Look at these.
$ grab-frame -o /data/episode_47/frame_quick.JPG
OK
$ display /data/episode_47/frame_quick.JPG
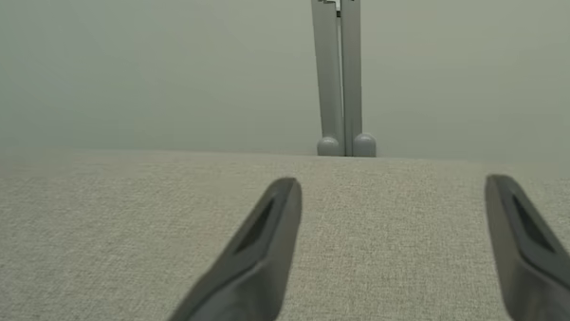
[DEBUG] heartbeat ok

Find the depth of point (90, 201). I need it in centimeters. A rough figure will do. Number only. 42
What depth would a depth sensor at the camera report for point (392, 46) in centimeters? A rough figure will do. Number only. 70
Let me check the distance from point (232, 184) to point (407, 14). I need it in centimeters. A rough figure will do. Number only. 41
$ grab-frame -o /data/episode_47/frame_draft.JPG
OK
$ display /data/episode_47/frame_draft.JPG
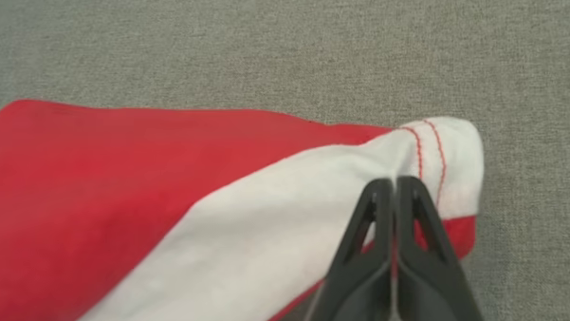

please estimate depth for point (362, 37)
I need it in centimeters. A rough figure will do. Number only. 24
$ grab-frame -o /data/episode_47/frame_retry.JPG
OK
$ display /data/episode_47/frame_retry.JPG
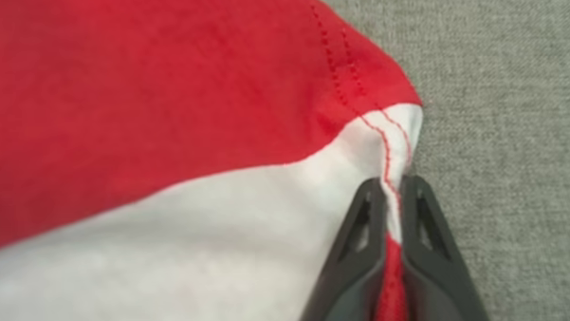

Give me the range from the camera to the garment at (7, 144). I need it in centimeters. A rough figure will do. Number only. 11
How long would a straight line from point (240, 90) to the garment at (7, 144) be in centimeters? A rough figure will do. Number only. 5
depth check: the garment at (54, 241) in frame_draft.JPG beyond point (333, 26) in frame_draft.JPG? Nope
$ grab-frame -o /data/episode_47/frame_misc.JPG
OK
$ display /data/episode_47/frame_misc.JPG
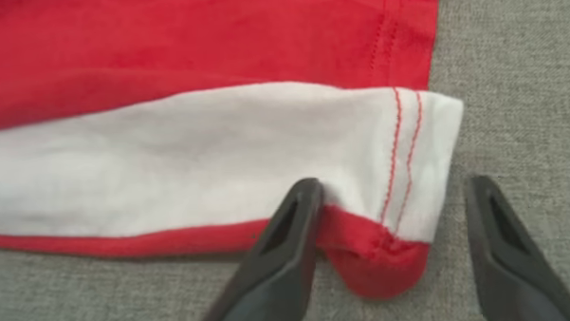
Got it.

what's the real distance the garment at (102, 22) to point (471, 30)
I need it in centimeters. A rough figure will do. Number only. 12
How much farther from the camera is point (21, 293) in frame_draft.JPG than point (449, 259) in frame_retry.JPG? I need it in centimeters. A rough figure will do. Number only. 7
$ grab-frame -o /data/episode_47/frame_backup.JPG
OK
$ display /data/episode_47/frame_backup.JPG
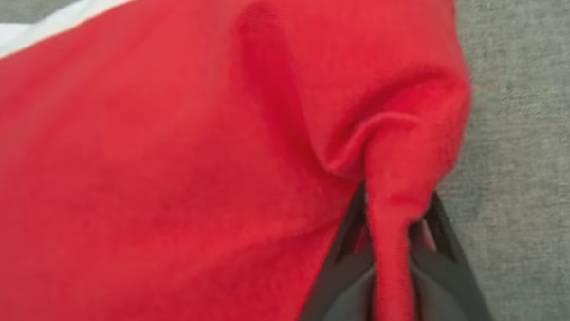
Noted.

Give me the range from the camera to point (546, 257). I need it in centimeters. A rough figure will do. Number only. 11
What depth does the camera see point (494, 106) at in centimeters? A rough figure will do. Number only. 13
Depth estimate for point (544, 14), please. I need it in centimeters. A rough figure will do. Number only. 13
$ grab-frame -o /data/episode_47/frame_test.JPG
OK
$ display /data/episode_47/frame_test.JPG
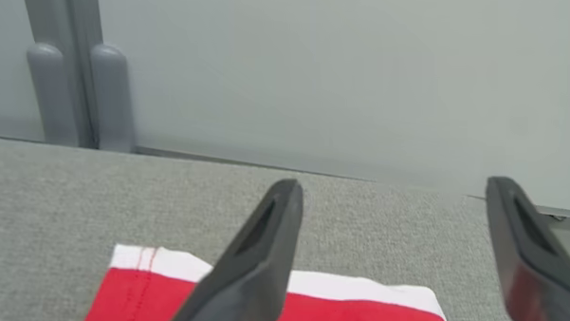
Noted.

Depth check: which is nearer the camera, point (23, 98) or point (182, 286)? point (182, 286)
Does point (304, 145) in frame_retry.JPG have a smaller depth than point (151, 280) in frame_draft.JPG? Yep
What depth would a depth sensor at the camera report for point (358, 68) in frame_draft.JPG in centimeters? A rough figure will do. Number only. 24
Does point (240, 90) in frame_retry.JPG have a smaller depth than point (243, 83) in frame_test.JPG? Yep
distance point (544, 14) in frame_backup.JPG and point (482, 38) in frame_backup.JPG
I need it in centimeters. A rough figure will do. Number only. 2
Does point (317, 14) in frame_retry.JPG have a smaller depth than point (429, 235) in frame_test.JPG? Yep
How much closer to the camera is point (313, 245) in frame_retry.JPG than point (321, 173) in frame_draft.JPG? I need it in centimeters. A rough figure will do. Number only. 2
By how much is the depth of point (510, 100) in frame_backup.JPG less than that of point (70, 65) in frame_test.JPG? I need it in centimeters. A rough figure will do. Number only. 47
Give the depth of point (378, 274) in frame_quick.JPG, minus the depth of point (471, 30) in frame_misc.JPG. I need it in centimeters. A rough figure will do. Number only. 16
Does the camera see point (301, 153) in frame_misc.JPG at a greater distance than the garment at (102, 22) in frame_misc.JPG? Nope
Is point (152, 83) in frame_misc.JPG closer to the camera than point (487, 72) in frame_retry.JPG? Nope
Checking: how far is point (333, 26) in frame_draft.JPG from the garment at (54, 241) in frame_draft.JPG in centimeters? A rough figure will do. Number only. 17
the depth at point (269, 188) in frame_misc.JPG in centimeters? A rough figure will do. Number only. 12
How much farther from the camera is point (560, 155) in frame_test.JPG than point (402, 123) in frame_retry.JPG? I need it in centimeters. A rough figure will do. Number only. 56
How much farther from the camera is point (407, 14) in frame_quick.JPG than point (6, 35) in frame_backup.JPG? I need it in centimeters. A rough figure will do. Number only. 49
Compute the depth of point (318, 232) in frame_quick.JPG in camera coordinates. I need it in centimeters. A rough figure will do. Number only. 34
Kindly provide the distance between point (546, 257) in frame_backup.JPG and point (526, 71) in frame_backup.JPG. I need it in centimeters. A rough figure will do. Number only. 6
